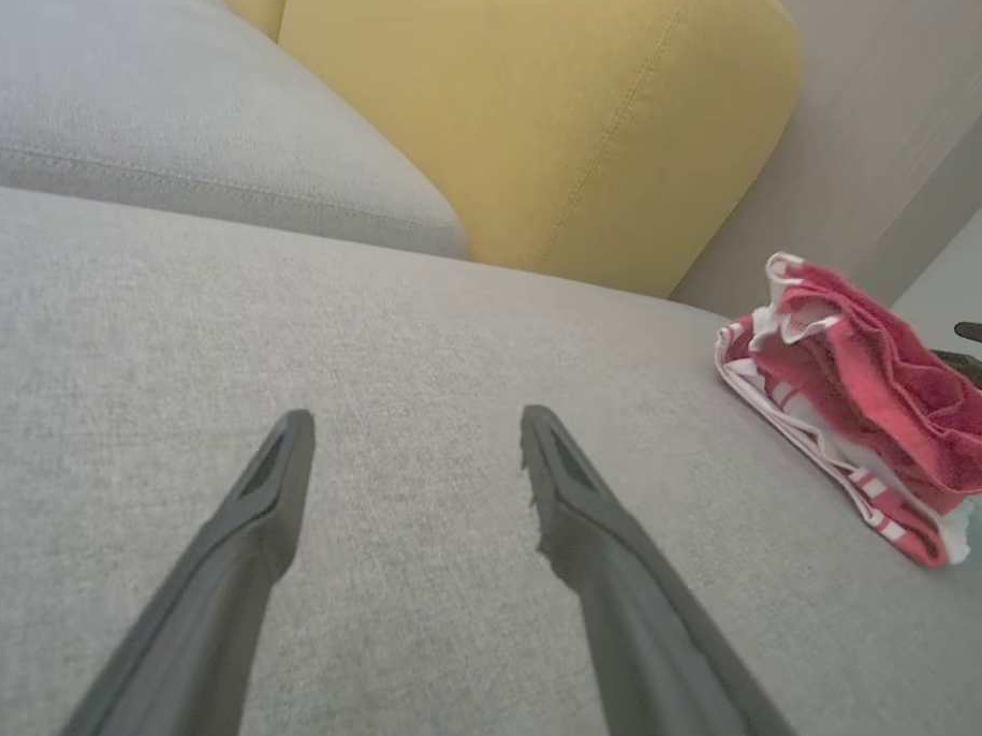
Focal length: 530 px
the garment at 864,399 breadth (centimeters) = 8.3
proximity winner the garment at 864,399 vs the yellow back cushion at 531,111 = garment
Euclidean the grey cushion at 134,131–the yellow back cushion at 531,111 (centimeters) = 41.1
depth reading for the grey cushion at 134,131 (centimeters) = 41.2
